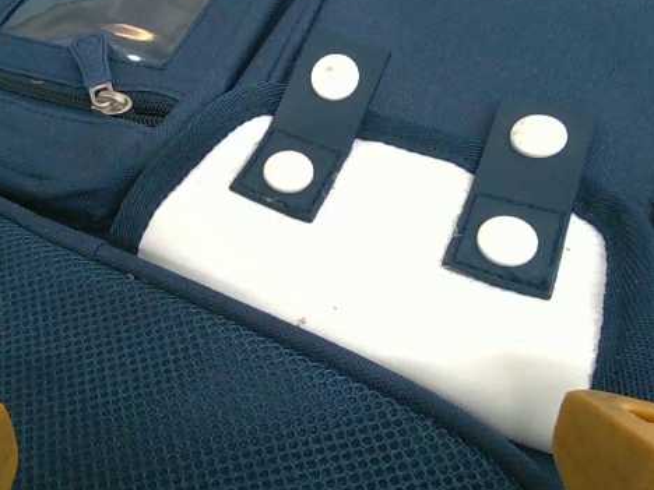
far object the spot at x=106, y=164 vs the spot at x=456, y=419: The spot at x=106, y=164
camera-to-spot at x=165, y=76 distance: 176mm
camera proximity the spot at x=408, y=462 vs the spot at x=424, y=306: The spot at x=408, y=462
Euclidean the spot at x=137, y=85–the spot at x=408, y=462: 138mm
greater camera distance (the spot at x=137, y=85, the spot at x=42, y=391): The spot at x=137, y=85
